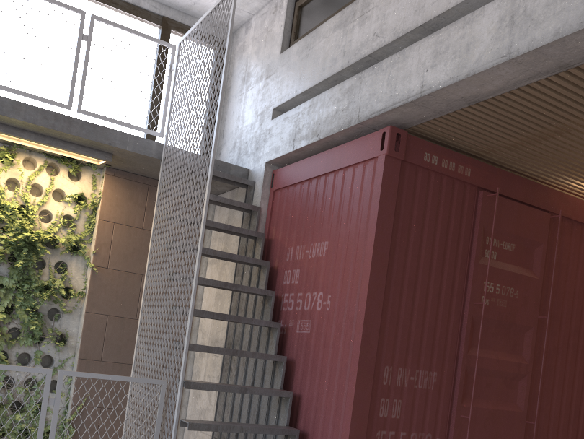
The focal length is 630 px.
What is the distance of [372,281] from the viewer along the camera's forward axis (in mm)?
4840

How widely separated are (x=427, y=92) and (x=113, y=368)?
14.3 feet

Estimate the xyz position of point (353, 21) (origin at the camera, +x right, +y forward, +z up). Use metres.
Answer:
(0.52, 5.72, 1.64)

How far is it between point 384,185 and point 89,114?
295 cm

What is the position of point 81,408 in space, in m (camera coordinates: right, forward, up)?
(-2.25, 6.53, -1.99)

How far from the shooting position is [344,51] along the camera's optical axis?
5.73 m

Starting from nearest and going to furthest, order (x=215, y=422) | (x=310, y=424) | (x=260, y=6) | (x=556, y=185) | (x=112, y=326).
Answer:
(x=215, y=422), (x=310, y=424), (x=556, y=185), (x=112, y=326), (x=260, y=6)

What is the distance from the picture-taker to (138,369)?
5.79 meters

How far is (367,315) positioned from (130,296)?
126 inches

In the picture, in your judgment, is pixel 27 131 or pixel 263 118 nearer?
pixel 27 131

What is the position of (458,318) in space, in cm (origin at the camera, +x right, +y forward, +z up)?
(141, 528, -83)

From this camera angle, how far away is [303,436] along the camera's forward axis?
16.9 feet

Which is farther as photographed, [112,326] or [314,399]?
[112,326]

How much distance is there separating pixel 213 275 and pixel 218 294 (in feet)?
1.00

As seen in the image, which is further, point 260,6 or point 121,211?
point 260,6

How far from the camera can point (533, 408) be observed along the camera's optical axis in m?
5.65

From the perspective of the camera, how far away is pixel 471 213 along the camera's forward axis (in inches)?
215

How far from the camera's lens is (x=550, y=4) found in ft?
12.5

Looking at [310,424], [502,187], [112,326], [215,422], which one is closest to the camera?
[215,422]

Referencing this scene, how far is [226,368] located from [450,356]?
94.6 inches

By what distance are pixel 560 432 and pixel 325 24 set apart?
4416 mm

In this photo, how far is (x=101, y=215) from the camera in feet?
22.7

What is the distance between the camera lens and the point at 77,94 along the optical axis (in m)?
7.18
